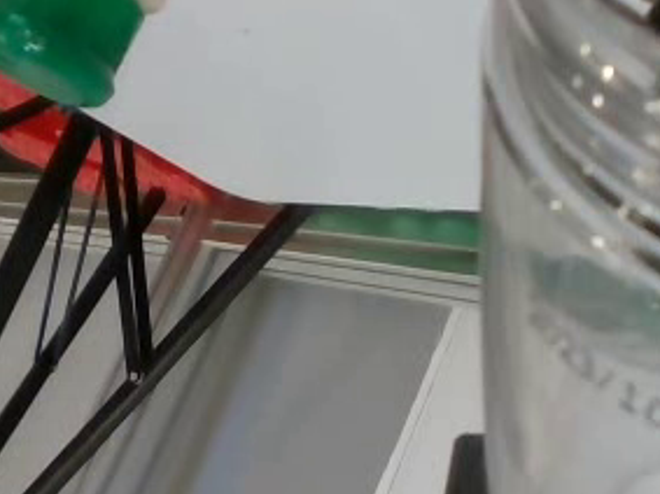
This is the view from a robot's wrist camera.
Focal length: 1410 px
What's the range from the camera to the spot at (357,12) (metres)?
That's 0.491 metres.
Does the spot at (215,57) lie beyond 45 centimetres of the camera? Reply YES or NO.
YES
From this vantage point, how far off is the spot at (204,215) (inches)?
45.3 inches.
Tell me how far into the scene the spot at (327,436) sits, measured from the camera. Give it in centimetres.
Approximately 101.3 centimetres.
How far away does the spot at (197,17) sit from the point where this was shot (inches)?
I'd estimate 22.3 inches.
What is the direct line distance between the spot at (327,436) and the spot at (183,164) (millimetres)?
About 281 millimetres, straight-line.
